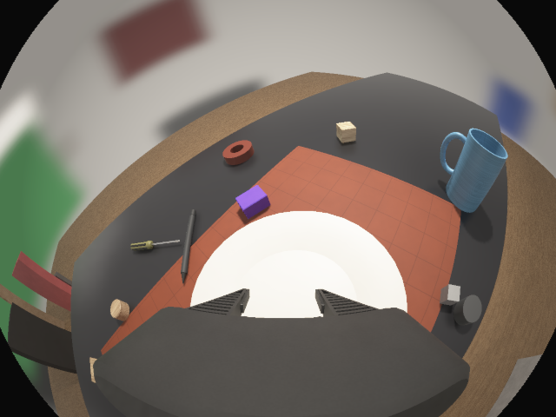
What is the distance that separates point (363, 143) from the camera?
0.342 meters

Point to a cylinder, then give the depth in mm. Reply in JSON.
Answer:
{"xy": [462, 308], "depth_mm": 110}

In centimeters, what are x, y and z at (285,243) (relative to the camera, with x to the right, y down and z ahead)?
(0.9, 4.4, 23.4)

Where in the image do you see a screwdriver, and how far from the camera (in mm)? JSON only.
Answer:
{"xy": [147, 245], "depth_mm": 278}

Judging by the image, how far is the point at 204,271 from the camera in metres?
0.222

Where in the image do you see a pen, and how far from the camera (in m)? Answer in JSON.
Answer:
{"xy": [188, 245], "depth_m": 0.264}

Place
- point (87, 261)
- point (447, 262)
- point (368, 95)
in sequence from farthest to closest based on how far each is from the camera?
point (368, 95), point (87, 261), point (447, 262)

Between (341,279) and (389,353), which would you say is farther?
(341,279)

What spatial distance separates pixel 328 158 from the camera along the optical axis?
0.332 meters

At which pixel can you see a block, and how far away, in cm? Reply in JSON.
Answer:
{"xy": [253, 201], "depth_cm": 26.9}

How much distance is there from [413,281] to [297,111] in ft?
1.675

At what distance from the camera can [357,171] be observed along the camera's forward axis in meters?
0.295

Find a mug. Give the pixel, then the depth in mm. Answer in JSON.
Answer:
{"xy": [473, 168], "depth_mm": 151}

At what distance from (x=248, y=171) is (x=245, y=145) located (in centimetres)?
7.5

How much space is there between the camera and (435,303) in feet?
0.461

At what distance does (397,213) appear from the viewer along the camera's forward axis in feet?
0.748

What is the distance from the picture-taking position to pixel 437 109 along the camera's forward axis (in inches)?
15.90

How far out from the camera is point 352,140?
0.352m

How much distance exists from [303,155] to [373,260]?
24.0 centimetres

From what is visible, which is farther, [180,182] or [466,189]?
[180,182]

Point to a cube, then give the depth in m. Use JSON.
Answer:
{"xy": [450, 294], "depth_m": 0.126}

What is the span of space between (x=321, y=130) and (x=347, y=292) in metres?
0.352

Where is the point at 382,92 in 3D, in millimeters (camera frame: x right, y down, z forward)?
(385, -427, 525)
